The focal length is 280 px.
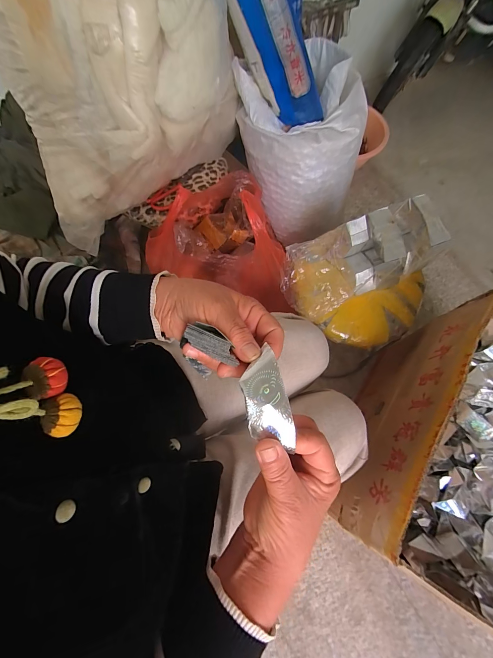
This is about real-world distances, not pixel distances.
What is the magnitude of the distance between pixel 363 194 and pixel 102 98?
99.9cm

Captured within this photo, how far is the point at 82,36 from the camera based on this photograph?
1.281 ft

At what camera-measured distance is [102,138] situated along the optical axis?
501 mm

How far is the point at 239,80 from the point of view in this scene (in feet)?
2.015

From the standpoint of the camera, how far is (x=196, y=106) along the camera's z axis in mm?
504

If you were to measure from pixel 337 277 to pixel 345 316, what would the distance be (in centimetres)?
10.9

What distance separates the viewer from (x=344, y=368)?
36.24 inches

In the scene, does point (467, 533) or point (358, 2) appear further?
point (358, 2)

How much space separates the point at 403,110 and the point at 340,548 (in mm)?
1666

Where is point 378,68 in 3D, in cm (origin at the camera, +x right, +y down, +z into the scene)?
(62.4, -122.8, 134.1)

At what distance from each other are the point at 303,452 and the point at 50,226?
0.917 meters

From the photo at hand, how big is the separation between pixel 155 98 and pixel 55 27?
140 mm

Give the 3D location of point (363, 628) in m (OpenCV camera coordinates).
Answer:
(0.279, 0.712, 0.676)

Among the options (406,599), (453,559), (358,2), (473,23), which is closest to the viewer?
(453,559)

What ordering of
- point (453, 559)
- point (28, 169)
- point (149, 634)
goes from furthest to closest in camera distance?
point (28, 169)
point (453, 559)
point (149, 634)

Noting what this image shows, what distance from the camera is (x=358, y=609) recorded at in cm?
68.6

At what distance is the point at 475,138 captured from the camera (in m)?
1.268

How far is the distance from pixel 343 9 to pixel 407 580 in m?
1.793

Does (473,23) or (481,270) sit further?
(473,23)

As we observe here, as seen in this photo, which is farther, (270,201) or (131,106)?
(270,201)

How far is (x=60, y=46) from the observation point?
1.344 ft

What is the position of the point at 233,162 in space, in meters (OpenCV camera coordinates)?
(-0.041, -0.517, 0.882)

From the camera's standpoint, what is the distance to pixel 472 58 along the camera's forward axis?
4.301 feet
